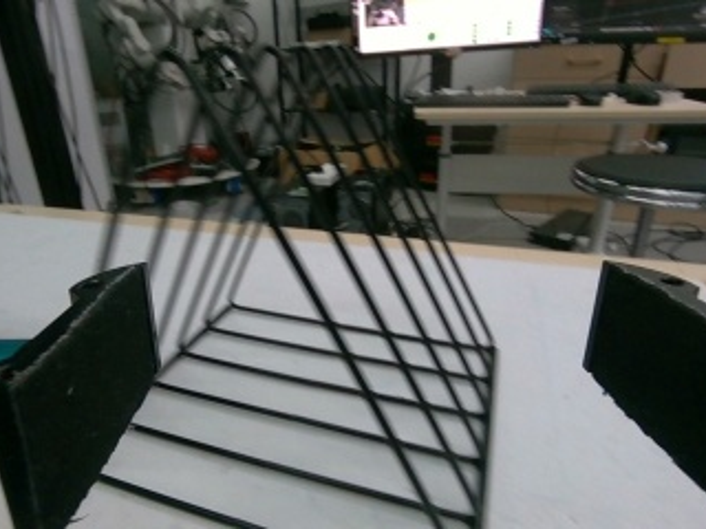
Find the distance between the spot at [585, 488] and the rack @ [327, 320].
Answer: about 0.152 m
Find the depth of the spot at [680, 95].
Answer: about 1.448 m
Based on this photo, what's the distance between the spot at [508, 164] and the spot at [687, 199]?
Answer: about 0.924 m
